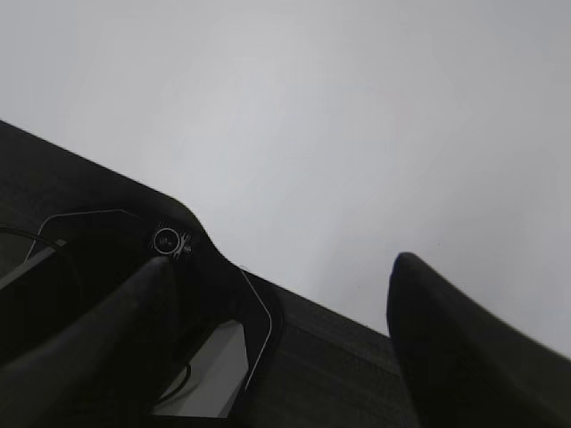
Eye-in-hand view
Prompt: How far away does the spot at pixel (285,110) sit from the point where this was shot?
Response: Around 29.6 cm

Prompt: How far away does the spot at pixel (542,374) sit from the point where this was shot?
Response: Around 6.7 cm

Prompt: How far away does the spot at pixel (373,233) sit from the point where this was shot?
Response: Around 29.0 cm

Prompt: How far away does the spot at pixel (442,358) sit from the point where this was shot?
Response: Around 8.7 cm

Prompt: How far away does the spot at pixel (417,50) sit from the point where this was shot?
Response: Around 29.3 cm

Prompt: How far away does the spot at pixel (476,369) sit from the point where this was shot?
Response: Around 7.2 cm

